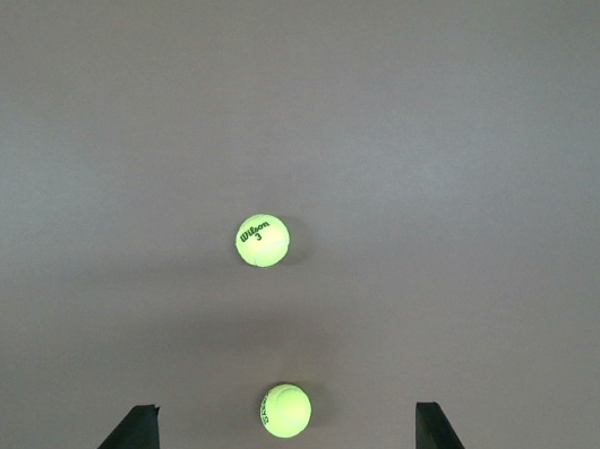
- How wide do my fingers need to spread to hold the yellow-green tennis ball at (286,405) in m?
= 0.065
